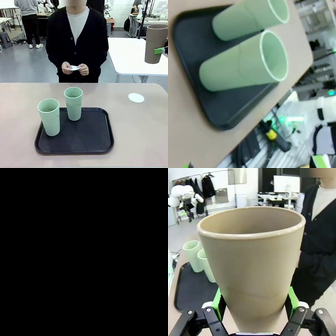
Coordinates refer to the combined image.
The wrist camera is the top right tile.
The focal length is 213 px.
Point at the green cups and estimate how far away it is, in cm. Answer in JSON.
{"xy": [243, 61], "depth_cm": 33.5}
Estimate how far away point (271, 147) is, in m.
0.82
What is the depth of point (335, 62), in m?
2.11
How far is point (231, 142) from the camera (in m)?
0.46
